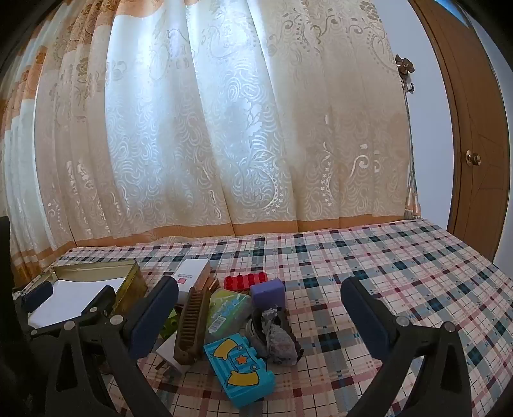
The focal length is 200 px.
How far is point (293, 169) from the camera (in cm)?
40.4
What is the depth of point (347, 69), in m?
0.295
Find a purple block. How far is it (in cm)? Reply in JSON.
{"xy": [268, 294], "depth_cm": 22.2}
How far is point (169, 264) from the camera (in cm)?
36.8
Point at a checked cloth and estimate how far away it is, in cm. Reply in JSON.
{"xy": [417, 281], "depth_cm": 22.5}
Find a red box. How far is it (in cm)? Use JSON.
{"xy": [241, 283], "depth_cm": 26.4}
